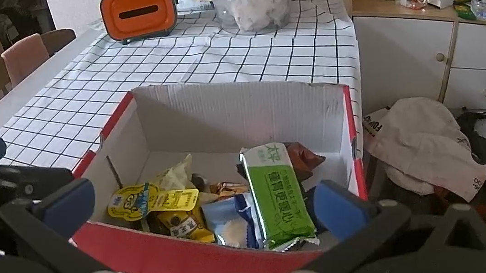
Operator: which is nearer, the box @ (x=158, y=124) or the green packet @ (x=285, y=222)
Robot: The green packet, it seems.
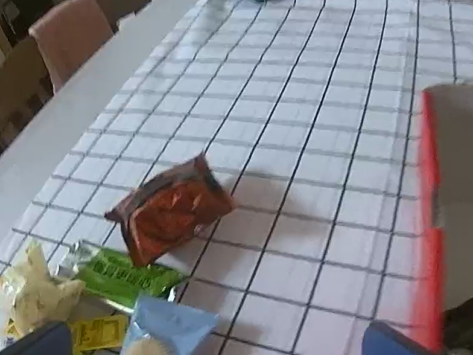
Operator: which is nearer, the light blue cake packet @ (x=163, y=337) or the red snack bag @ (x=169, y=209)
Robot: The light blue cake packet, it seems.
